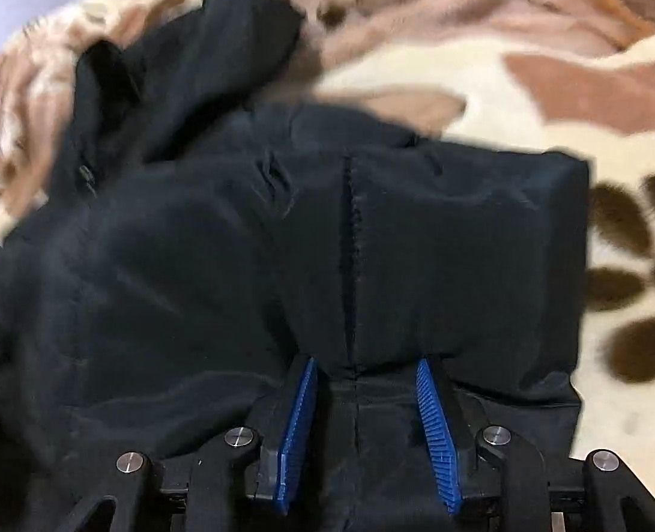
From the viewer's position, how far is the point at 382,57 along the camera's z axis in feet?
0.95

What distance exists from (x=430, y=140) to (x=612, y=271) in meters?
0.10

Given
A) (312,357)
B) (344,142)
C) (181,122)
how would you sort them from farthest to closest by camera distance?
(181,122)
(344,142)
(312,357)

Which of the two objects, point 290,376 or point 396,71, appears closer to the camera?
point 290,376

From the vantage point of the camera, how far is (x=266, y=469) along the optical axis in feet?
0.22

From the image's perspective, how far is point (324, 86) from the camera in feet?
0.92

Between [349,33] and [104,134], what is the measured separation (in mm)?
261

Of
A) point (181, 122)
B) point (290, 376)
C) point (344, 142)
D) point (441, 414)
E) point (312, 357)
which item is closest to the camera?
point (441, 414)

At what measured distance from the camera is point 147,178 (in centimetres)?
16.4

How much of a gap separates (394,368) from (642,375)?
0.338 ft

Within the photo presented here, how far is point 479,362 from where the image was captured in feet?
0.36

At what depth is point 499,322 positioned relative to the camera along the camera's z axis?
110 mm

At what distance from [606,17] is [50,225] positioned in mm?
565

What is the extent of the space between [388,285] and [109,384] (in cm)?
11.9

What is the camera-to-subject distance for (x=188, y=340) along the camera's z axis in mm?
131

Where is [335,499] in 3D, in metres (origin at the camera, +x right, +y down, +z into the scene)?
(0.001, 0.072, 0.098)

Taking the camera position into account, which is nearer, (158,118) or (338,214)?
(338,214)

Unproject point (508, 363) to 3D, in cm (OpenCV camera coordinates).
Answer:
(5.8, 3.1, 10.6)

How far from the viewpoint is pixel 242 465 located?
6.9 centimetres

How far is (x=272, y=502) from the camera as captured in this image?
6.1 cm

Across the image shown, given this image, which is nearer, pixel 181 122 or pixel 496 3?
pixel 181 122

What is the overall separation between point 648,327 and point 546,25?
0.33 metres

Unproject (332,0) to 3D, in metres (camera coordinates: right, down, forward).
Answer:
(-0.002, -0.291, 0.329)
